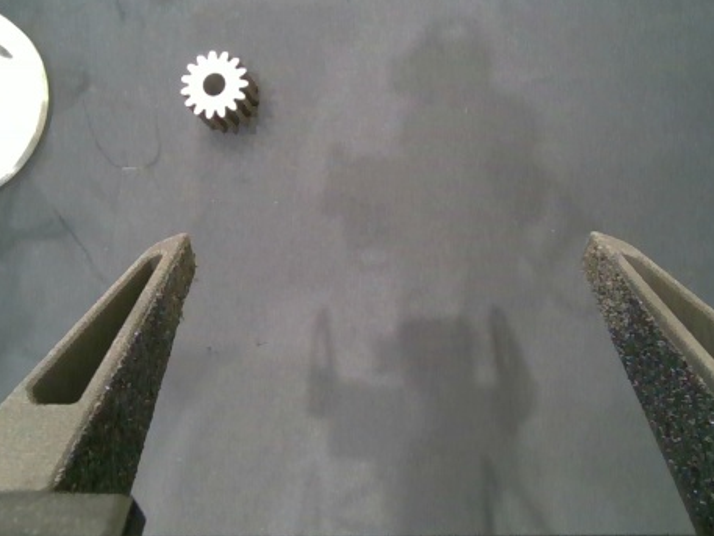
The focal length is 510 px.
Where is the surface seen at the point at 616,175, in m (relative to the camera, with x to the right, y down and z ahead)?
(0.152, -0.054, 0.302)

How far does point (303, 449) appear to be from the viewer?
0.308m

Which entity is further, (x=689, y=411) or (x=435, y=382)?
(x=435, y=382)

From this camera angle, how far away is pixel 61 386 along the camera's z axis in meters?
0.082

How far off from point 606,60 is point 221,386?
12.13 inches

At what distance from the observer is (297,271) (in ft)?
1.037

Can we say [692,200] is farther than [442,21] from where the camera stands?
No

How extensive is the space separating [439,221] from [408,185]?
2.9 centimetres

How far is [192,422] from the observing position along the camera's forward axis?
315mm

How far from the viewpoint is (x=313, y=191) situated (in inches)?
12.54

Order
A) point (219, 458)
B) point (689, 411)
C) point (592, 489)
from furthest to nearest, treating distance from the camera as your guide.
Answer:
1. point (219, 458)
2. point (592, 489)
3. point (689, 411)

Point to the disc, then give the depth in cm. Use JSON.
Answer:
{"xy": [7, 100], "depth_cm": 33.8}

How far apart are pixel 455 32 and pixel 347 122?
87mm

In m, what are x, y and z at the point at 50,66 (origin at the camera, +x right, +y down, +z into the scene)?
(-0.212, -0.140, 0.343)

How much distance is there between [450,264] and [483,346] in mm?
52

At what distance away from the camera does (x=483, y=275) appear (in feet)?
1.001

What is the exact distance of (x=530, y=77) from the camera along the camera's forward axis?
1.021ft

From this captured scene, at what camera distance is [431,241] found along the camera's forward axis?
1.016 feet
